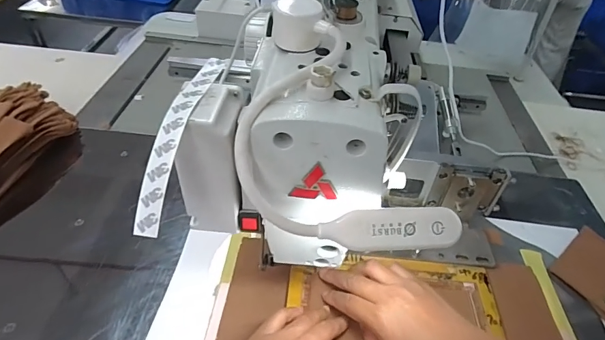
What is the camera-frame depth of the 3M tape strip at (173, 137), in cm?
26.1
